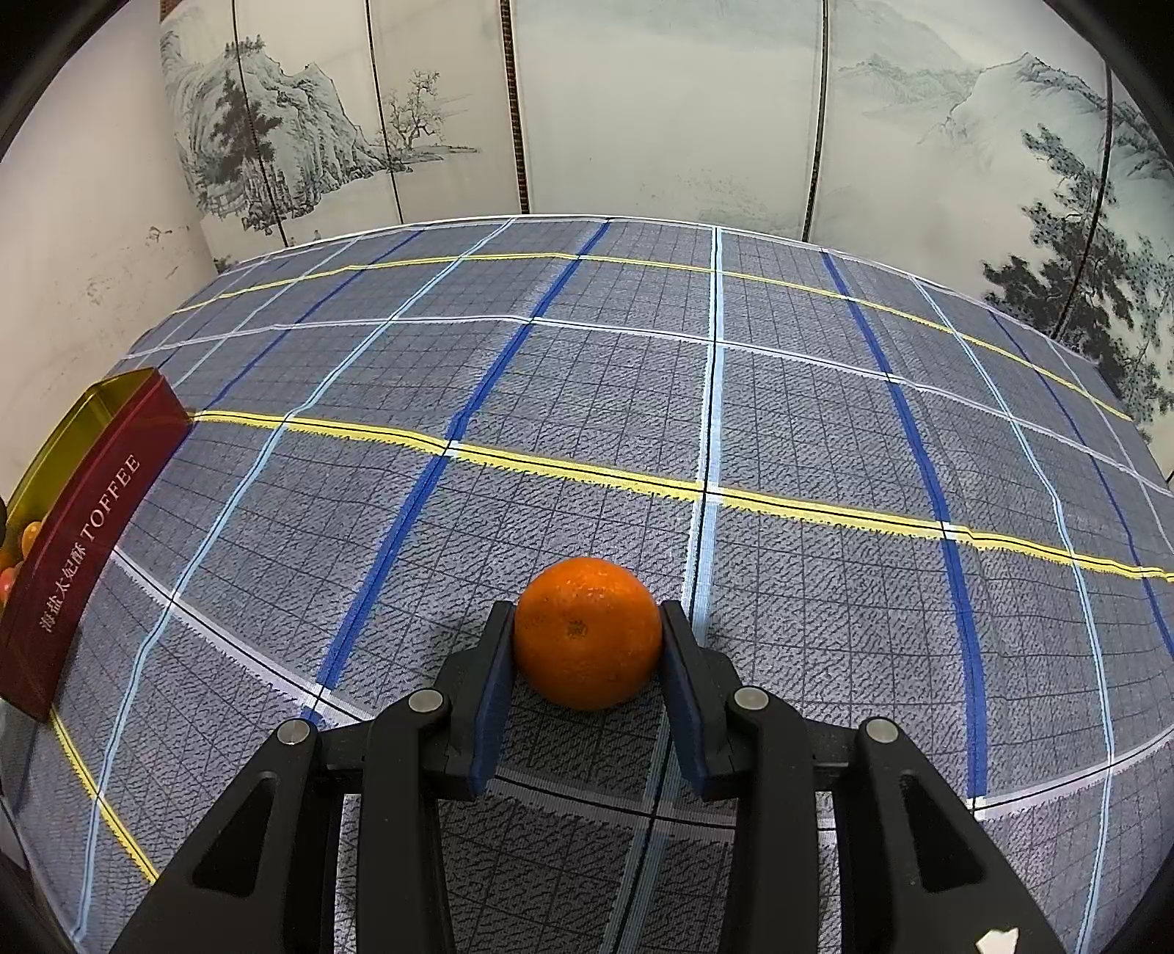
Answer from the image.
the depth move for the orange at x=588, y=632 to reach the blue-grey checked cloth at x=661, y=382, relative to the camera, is farther
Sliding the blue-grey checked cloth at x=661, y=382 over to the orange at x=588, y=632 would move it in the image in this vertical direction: down.
